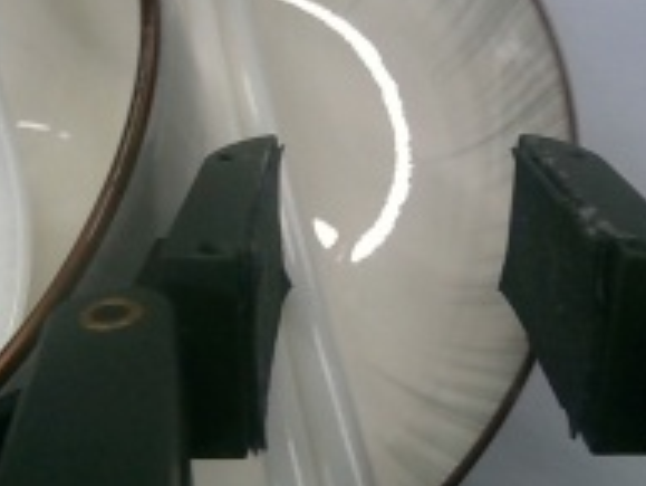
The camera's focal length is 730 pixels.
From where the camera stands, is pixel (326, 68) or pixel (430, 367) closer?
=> pixel (430, 367)
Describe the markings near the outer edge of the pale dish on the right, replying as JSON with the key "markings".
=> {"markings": "faint grey streaks radiating toward the rim"}
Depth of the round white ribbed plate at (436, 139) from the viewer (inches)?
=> 5.7 inches
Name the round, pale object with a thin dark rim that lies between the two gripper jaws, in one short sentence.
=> It is a plate or shallow dish.
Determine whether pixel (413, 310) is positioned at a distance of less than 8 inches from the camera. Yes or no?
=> yes
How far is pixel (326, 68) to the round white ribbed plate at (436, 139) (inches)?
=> 1.2 inches
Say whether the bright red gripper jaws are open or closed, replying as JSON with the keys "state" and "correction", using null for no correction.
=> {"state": "open", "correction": "the gripper jaws are dark, nearly black, not bright red"}
